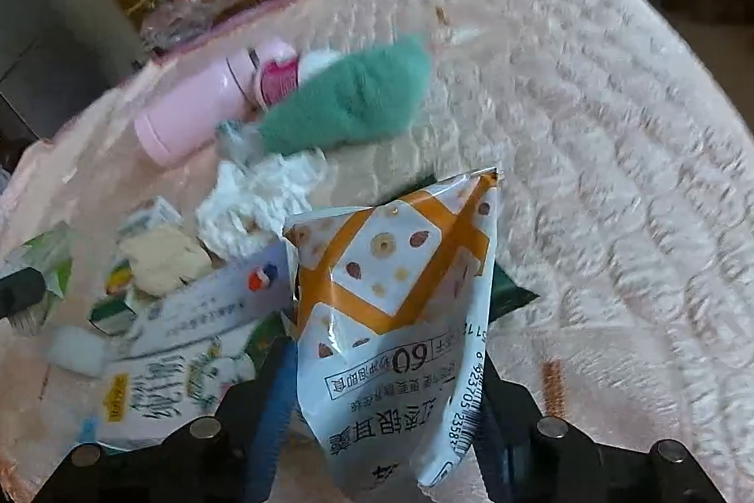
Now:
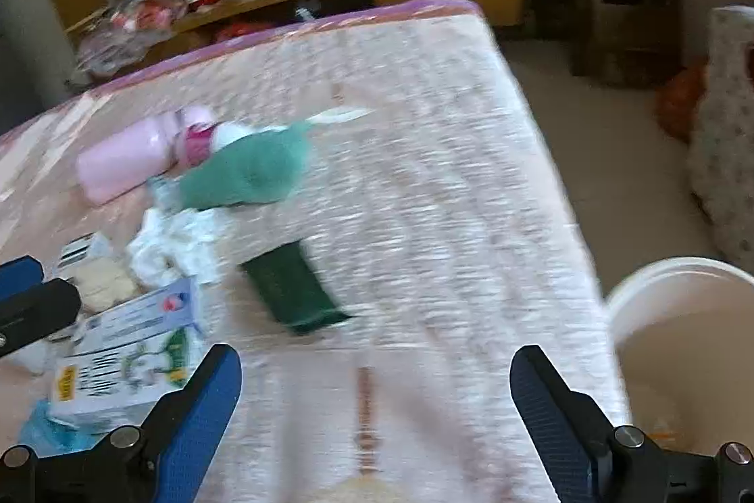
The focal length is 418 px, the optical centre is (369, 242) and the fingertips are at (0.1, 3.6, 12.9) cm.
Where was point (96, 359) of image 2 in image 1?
[153, 364]
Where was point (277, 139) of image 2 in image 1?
[383, 55]
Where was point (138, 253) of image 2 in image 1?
[212, 216]
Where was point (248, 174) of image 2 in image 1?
[349, 101]
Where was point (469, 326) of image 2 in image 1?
[679, 293]
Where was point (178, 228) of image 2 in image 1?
[262, 180]
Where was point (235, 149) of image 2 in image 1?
[329, 75]
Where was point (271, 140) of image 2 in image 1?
[375, 57]
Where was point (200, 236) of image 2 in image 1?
[293, 187]
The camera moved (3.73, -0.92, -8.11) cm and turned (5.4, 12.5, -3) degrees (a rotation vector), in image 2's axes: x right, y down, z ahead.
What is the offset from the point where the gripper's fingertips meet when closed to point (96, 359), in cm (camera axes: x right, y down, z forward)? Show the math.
In image 1: (153, 364)
Lens distortion: too large to triangulate
Depth by eye ≈ 22.2 cm
Right of the camera ≈ -17.8 cm
Down from the camera ≈ 7.6 cm
Offset = (right, down, depth) − fingertips = (-17.8, 7.6, 22.2) − (0.1, 3.6, 12.9) = (-17.9, 4.0, 9.3) cm
Is that point where the fingertips would close? no
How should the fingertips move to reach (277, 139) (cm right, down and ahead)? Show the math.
In image 1: (383, 55)
Lens distortion: too large to triangulate
Depth by eye ≈ 32.5 cm
Right of the camera ≈ -7.5 cm
Down from the camera ≈ -8.3 cm
Offset = (right, down, depth) − fingertips = (-7.5, -8.3, 32.5) − (0.1, 3.6, 12.9) = (-7.6, -11.9, 19.6) cm
Is that point where the fingertips would close? no
